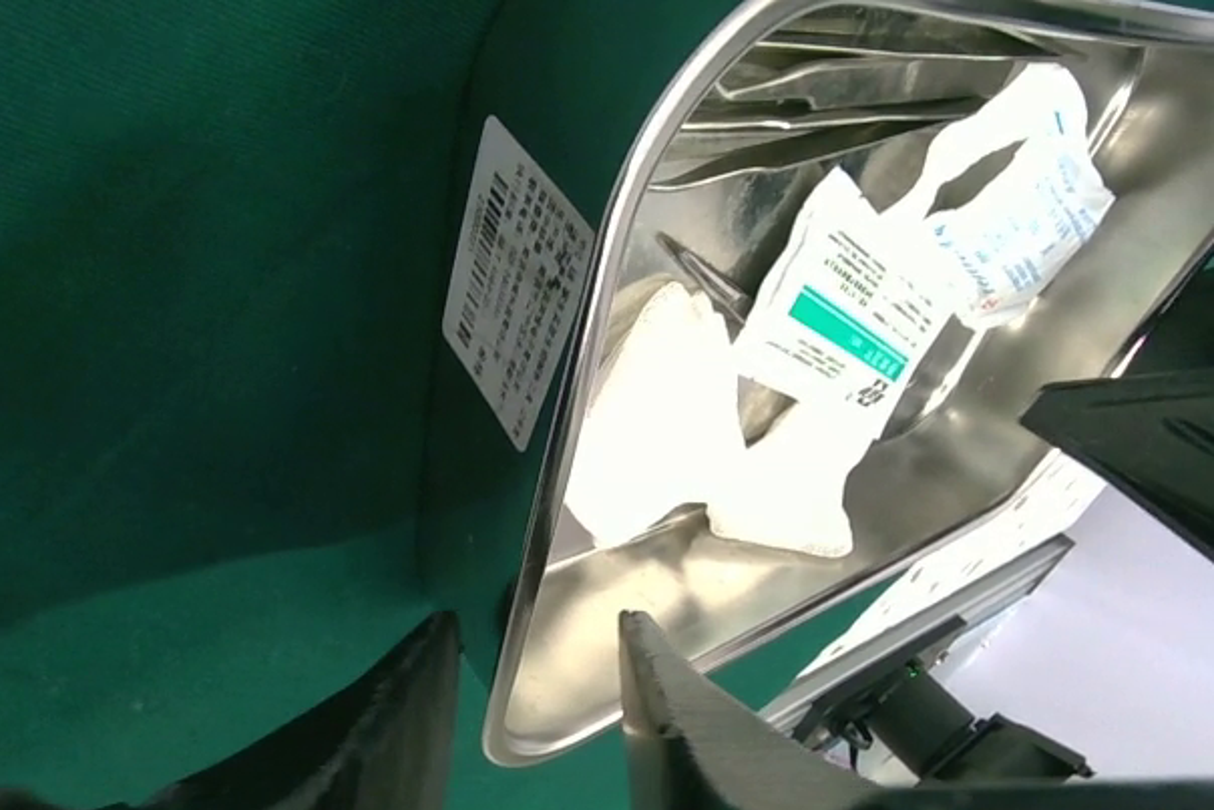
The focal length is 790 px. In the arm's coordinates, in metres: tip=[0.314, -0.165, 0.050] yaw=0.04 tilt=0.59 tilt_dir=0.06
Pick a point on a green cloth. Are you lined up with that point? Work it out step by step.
Green cloth: pixel (189, 232)
Where the gripper would land: (453, 503)
Offset right in the image ≈ -0.030 m
Offset up in the image ≈ 0.073 m
Image right, in the arm's axes = (cos(yaw), sin(yaw)) = (cos(0.04), sin(0.04)) = (0.999, 0.040)
Image up, in the arm's axes = (-sin(yaw), cos(yaw)) = (-0.040, 0.999)
Move = offset right × image right + offset up × image up = -0.030 × (0.999, 0.040) + 0.073 × (-0.040, 0.999) = (-0.033, 0.072) m
New position = tip + move = (0.314, -0.165) + (-0.033, 0.072) = (0.281, -0.093) m
Distance to move = √((-0.033)² + 0.072²) = 0.079 m
Lined up (within 0.02 m)? 0.079 ≥ 0.02, so no
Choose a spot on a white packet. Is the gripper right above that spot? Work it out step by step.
White packet: pixel (662, 437)
Where the gripper would land: (453, 503)
Offset right in the image ≈ 0.050 m
Offset up in the image ≈ -0.001 m
Image right, in the arm's axes = (cos(yaw), sin(yaw)) = (cos(0.04), sin(0.04)) = (0.999, 0.040)
Image up, in the arm's axes = (-sin(yaw), cos(yaw)) = (-0.040, 0.999)
Move = offset right × image right + offset up × image up = 0.050 × (0.999, 0.040) + (-0.001) × (-0.040, 0.999) = (0.050, 0.001) m
New position = tip + move = (0.314, -0.165) + (0.050, 0.001) = (0.364, -0.164) m
Distance to move = √(0.050² + 0.001²) = 0.050 m
Lined up (within 0.02 m)? 0.050 ≥ 0.02, so no
